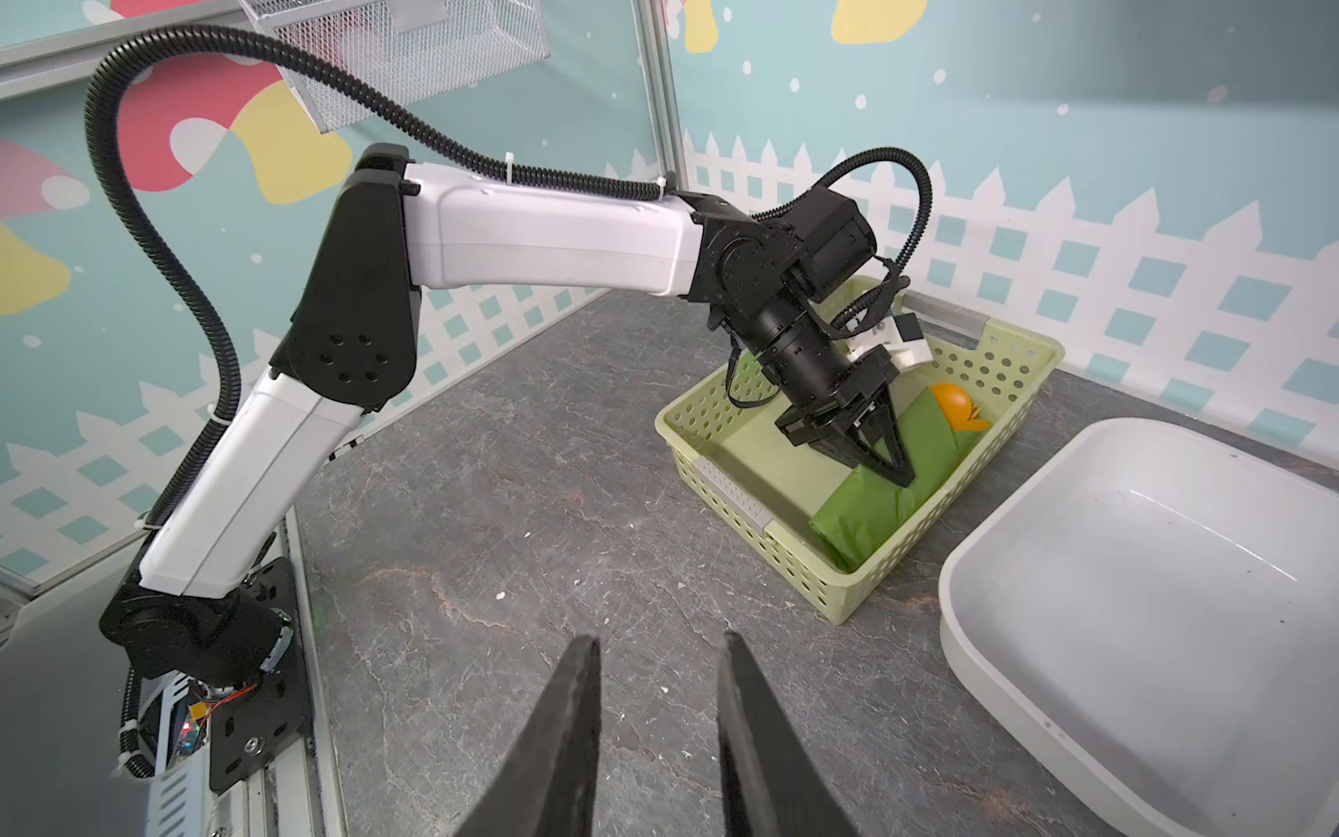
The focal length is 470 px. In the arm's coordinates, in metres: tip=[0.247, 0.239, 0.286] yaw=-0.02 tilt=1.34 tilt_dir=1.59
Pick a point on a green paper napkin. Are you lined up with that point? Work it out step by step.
Green paper napkin: at (891, 492)
Spot straight below the gripper: below the image
Gap right in the image ≈ 0.159 m
Gap up in the image ≈ 0.212 m
Image right, in the arm's axes = (cos(yaw), sin(yaw)) = (cos(-0.02), sin(-0.02)) = (1.000, -0.020)
Image up, in the arm's axes = (-sin(yaw), cos(yaw)) = (0.020, 1.000)
Move = gap right × image right + gap up × image up = 0.159 × (1.000, -0.020) + 0.212 × (0.020, 1.000) = (0.163, 0.209) m
New position = tip + move = (0.247, 0.239) + (0.163, 0.209) = (0.410, 0.448) m
Distance to move = √(0.163² + 0.209²) = 0.265 m
Lined up (within 0.02 m)? 0.265 ≥ 0.02, so no
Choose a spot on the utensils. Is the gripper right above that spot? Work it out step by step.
Utensils: at (952, 405)
Spot straight below the gripper: below the image
Gap right in the image ≈ 0.245 m
Gap up in the image ≈ 0.294 m
Image right, in the arm's axes = (cos(yaw), sin(yaw)) = (cos(-0.02), sin(-0.02)) = (1.000, -0.020)
Image up, in the arm's axes = (-sin(yaw), cos(yaw)) = (0.020, 1.000)
Move = gap right × image right + gap up × image up = 0.245 × (1.000, -0.020) + 0.294 × (0.020, 1.000) = (0.251, 0.289) m
New position = tip + move = (0.247, 0.239) + (0.251, 0.289) = (0.498, 0.528) m
Distance to move = √(0.251² + 0.289²) = 0.383 m
Lined up (within 0.02 m)? 0.383 ≥ 0.02, so no
